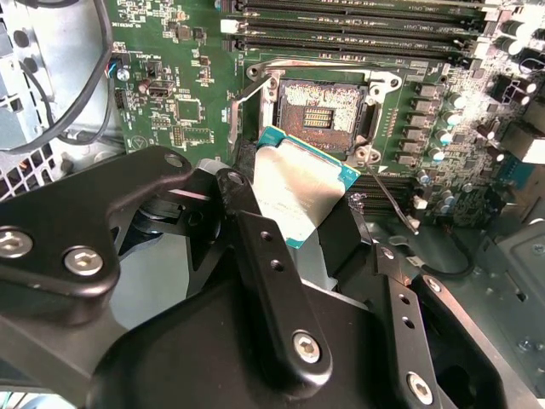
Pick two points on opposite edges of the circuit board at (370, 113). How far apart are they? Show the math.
True size ≈ 28.5 cm
Edges: (120, 113), (523, 113)
Size in the image = 523 − 120 = 403 px
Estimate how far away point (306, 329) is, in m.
0.066
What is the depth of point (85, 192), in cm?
7.8
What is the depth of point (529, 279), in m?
0.214
